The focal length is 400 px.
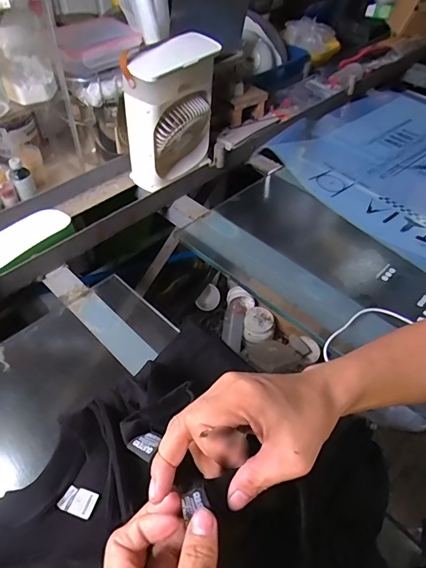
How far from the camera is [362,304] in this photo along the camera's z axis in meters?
0.68

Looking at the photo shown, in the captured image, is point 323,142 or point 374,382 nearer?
point 374,382

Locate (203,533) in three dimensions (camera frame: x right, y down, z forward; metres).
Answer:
(-0.006, 0.158, 0.254)

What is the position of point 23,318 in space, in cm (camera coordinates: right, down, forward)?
(-56.6, 10.4, 119.2)

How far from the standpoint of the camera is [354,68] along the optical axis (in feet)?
4.06

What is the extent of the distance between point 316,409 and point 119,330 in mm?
426

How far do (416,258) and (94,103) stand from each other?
675 mm

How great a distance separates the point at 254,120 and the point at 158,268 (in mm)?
461

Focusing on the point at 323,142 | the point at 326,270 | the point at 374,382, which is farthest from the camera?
the point at 326,270

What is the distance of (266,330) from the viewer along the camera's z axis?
1392mm

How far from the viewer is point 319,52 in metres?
1.24

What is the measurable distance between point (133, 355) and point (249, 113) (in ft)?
2.41

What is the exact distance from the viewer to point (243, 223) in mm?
1460

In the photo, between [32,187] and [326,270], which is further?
[326,270]

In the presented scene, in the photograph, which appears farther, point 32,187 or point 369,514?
point 32,187

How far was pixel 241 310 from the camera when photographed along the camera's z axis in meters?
1.40

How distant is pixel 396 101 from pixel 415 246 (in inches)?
26.94

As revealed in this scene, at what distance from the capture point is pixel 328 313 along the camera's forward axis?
2.273 feet

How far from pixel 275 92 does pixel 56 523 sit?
3.564 feet

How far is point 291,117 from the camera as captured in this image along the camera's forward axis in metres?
1.07

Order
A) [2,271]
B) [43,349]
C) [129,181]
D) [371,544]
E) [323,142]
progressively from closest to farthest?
[371,544]
[43,349]
[2,271]
[129,181]
[323,142]

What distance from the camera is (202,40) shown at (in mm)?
769

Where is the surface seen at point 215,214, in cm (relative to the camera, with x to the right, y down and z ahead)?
(0.6, -14.4, 82.5)
